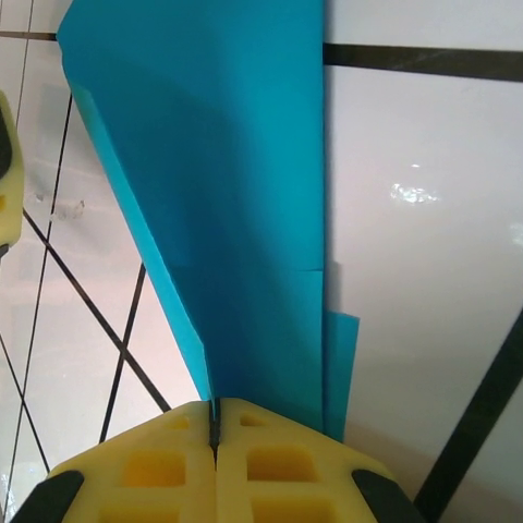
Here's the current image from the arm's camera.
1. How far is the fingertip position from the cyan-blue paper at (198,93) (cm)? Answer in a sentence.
The gap between the jaw tips and the cyan-blue paper is about 7.8 cm.
